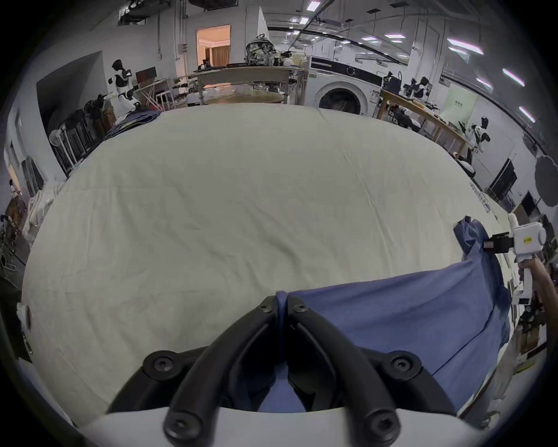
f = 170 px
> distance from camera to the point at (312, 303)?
147 mm
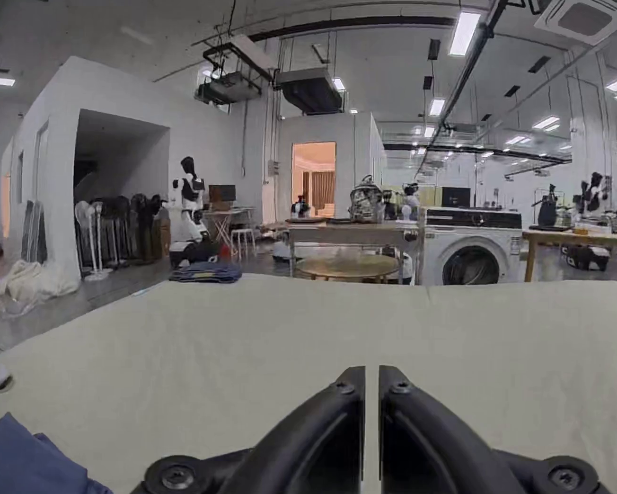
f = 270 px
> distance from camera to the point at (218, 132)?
5737 mm
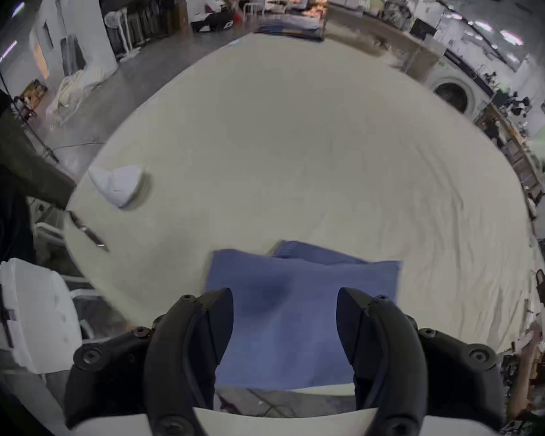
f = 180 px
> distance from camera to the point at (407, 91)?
461 mm
